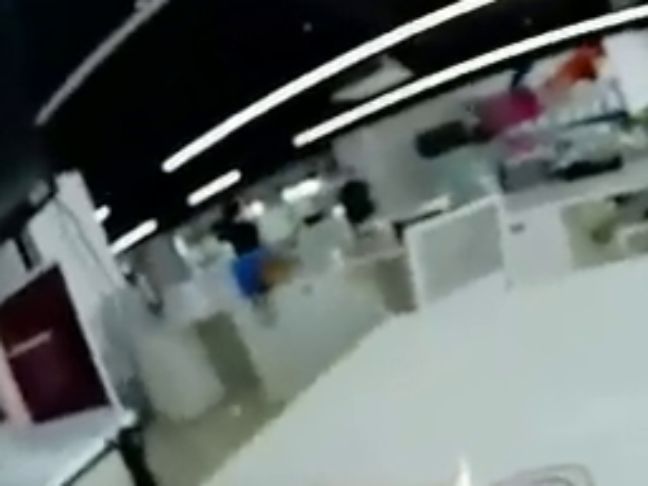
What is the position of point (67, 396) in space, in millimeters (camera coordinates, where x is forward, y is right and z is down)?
(712, -385, 213)

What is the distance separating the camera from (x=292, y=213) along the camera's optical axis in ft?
14.991

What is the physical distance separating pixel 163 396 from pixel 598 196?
3.035 meters

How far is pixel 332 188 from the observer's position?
180.07 inches

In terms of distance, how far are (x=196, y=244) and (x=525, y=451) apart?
4205mm

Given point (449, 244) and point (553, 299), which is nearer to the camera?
point (553, 299)

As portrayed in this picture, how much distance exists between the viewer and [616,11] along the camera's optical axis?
387.4 cm

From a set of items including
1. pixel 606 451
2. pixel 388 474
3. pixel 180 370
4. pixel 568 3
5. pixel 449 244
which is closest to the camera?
pixel 606 451

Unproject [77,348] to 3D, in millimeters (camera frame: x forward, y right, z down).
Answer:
(681, -343, 133)

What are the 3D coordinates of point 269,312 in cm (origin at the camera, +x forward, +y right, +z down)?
(306.7, -31.2, 39.9)

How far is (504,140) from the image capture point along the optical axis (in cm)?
418.8

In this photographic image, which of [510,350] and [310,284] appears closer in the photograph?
[510,350]

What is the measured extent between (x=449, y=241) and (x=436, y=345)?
1.026 m

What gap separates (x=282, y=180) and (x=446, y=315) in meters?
3.683

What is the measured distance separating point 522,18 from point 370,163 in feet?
6.102

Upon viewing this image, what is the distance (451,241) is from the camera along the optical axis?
1888 millimetres

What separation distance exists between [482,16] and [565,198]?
8.145 ft

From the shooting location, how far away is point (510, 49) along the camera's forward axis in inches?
163.55

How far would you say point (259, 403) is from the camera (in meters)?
3.473

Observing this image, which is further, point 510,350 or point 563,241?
point 563,241

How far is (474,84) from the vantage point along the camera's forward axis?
167.55 inches

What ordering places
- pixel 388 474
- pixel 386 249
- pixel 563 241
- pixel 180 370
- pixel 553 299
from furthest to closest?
1. pixel 180 370
2. pixel 386 249
3. pixel 563 241
4. pixel 553 299
5. pixel 388 474

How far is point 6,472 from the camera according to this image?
0.652 metres
